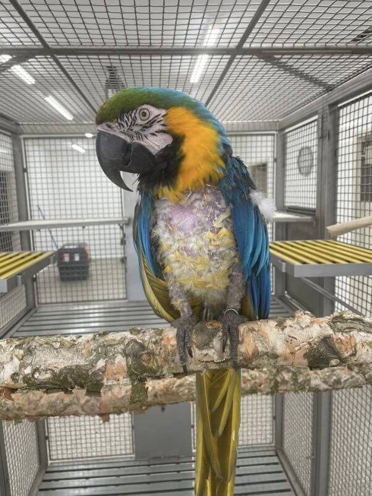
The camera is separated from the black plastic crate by 400 cm.
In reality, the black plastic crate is 33 cm wide.
